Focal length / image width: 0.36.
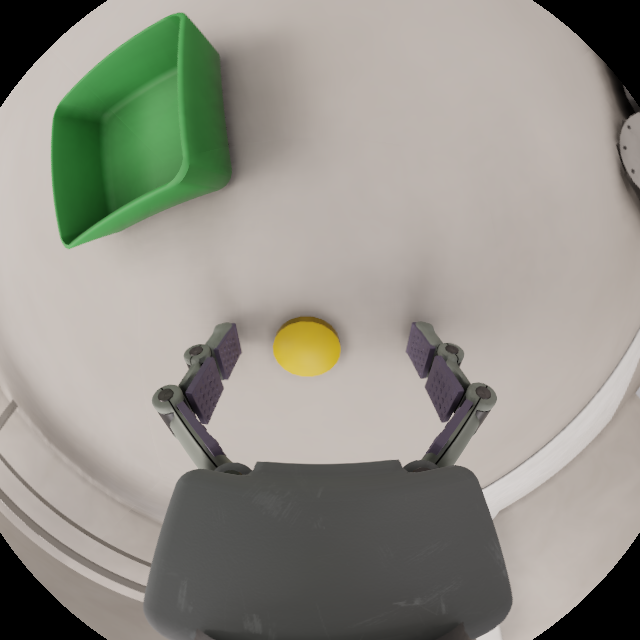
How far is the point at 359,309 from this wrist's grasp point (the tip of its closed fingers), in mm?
28

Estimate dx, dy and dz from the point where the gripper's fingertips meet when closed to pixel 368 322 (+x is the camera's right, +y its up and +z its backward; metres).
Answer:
(0.028, 0.009, -0.006)

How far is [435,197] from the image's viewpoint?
10.8 cm

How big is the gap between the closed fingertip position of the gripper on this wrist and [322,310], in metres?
0.02

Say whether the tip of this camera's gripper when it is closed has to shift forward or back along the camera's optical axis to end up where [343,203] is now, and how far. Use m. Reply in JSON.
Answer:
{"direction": "back", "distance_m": 0.028}

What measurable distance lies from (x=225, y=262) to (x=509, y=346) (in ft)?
0.77

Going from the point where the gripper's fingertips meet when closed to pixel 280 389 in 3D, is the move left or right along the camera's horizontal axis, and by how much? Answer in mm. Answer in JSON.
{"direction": "left", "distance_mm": 33}

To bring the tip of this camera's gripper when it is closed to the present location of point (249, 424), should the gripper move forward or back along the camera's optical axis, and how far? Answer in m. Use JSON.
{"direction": "forward", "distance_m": 0.058}

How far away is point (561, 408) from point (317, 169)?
1.721 ft

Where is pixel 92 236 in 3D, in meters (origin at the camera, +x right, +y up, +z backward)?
(-0.119, 0.044, -0.073)

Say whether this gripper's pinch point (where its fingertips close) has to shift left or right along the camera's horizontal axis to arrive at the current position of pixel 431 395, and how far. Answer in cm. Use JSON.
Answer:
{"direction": "right", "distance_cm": 5.4}

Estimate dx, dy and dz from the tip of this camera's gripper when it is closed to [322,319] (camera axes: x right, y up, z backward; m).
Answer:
(-0.001, 0.011, -0.005)

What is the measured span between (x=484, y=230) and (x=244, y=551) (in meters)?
0.18

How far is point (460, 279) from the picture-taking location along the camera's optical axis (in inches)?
5.15

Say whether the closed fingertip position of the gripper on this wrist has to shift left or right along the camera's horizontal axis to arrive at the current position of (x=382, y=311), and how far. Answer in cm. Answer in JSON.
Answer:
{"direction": "right", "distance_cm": 3.7}

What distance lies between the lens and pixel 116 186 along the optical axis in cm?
9.3

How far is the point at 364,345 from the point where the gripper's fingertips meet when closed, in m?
0.03

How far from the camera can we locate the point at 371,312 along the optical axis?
0.14 m

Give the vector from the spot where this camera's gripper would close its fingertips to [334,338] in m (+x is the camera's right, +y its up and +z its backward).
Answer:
(0.006, -0.001, -0.002)

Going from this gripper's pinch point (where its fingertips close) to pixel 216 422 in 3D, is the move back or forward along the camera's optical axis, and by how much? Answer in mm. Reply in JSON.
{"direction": "forward", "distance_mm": 59}
